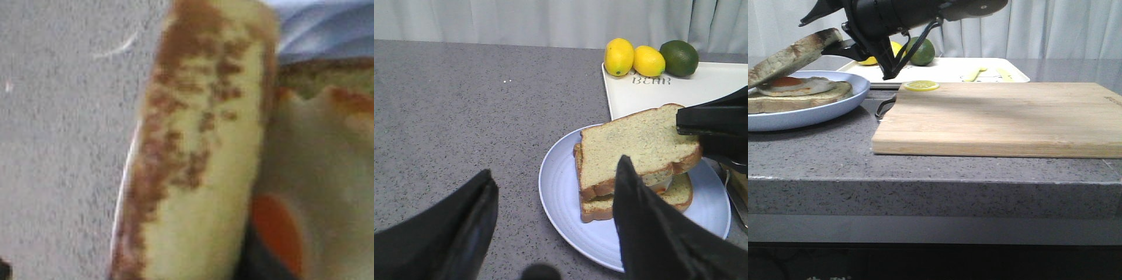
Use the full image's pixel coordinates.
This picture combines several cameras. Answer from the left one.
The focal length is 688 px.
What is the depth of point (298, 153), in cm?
18.2
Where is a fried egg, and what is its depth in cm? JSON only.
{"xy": [353, 219], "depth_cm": 16.0}
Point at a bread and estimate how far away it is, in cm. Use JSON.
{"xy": [192, 203], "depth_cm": 9.4}
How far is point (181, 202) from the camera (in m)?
0.094
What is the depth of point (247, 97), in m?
0.097
